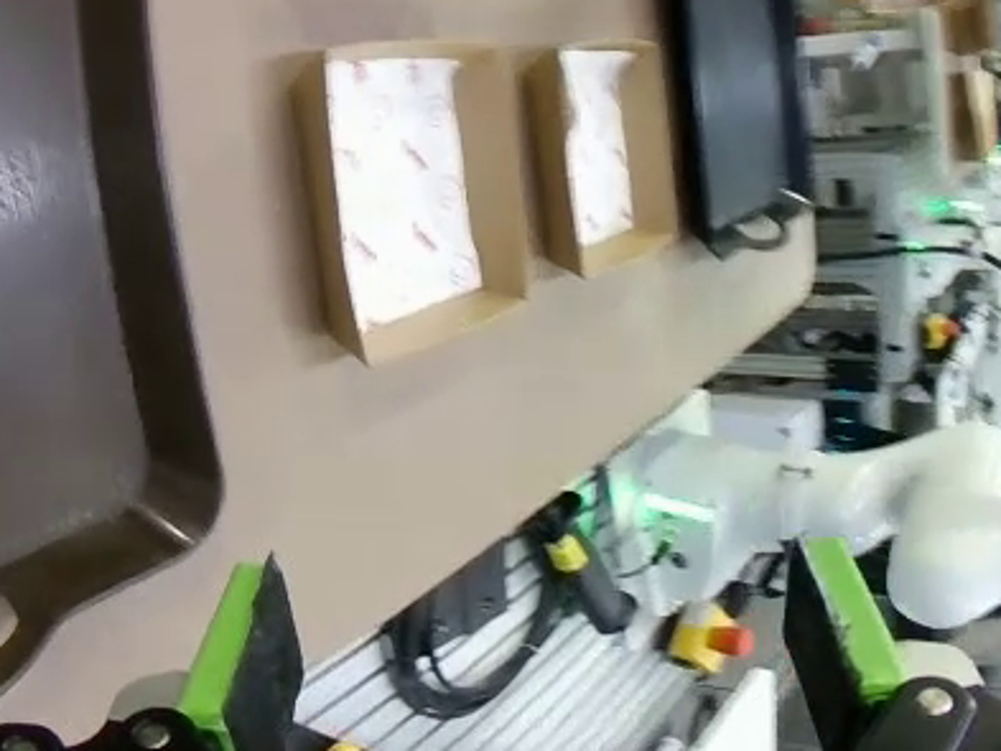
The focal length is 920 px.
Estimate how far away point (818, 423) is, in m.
2.633
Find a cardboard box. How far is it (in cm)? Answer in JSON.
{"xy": [487, 92], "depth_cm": 50.3}
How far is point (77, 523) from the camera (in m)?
0.311
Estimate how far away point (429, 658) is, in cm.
69.1
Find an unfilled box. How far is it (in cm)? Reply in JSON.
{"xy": [403, 151], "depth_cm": 47.4}
